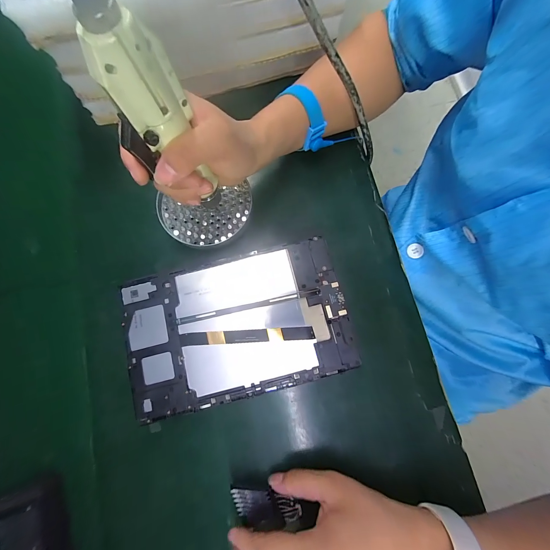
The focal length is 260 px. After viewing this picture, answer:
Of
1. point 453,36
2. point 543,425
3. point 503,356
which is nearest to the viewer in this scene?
point 453,36

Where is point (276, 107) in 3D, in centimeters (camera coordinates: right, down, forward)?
(0.2, -17.3, 27.1)

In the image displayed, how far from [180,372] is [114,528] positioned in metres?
0.167

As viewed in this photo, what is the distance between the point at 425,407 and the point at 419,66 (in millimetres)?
375

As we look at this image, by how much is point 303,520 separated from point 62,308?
362 mm

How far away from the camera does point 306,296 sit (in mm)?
287

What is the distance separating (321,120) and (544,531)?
436 mm

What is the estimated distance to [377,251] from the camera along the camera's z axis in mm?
328

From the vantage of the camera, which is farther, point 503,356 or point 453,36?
point 503,356

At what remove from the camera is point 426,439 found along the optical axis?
0.938ft

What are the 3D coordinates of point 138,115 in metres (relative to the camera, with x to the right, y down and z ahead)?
(-0.088, -0.102, 0.169)

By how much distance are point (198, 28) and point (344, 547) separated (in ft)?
1.680

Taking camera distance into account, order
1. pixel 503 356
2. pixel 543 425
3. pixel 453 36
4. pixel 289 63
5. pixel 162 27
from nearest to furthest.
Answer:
pixel 453 36
pixel 162 27
pixel 503 356
pixel 289 63
pixel 543 425

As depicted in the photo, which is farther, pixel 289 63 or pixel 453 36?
pixel 289 63

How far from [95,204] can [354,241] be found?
343 millimetres

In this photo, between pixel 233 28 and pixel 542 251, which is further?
pixel 233 28

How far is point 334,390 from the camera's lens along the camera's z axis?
29.6 centimetres

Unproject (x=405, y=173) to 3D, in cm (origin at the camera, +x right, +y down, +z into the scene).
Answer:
(58.4, -45.3, 117.4)

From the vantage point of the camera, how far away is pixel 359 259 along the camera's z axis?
331 millimetres

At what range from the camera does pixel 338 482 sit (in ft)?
0.806

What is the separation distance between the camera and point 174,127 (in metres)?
0.186

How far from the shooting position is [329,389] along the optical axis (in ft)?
0.971

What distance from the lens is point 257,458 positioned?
0.284 metres
